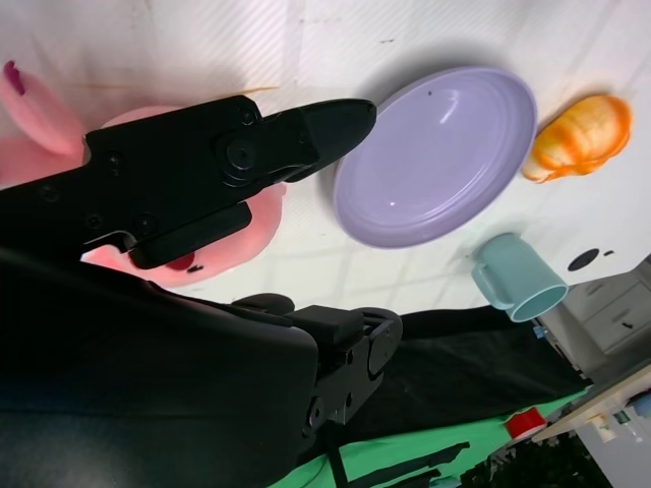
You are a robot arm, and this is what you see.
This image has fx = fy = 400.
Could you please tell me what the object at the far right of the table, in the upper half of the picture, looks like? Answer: It looks like an orange and cream-coloured toy pastry, similar to a croissant or bread roll.
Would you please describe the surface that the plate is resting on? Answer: The plate is resting on a white surface with faint lines and a few dark marks.
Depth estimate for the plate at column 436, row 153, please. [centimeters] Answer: 37.6
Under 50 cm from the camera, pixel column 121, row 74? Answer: Yes
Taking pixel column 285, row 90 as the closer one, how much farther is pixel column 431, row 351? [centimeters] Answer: 62.7
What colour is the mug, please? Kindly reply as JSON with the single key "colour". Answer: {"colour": "light teal"}
